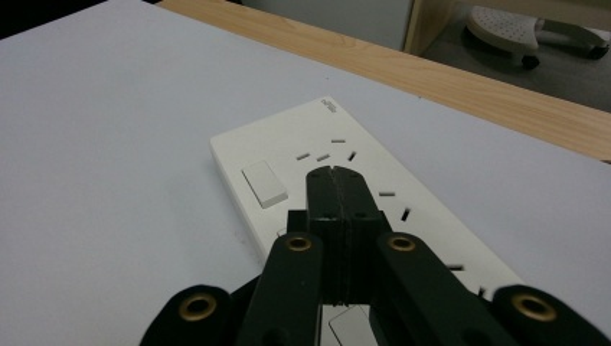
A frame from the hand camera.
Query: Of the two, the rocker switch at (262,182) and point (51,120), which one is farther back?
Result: The more distant is point (51,120).
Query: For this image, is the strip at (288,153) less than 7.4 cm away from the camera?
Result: No
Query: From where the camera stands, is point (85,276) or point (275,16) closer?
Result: point (85,276)
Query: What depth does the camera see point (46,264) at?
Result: 16.0 cm, roughly.
